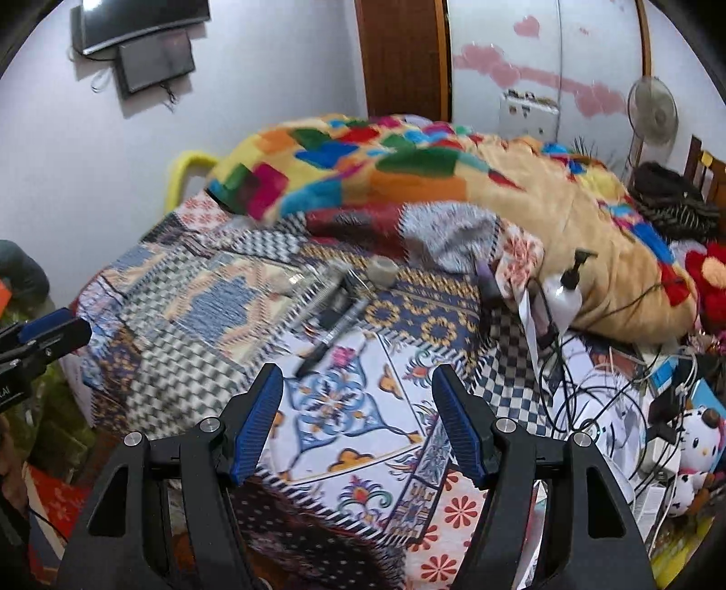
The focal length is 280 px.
Find a white pump bottle and give the pixel.
column 565, row 291
Which one is more distant from the lens: the spot at column 159, row 320 or the spot at column 227, row 121?
The spot at column 227, row 121
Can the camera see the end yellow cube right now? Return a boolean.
False
Which lies at a shorter distance from the camera: the spot at column 191, row 194 or the bright patchwork blanket at column 409, row 173?
The bright patchwork blanket at column 409, row 173
Please compute the straight-line distance between the spot at column 327, row 61 and the patchwork bedspread at column 191, row 318.
2.450 metres
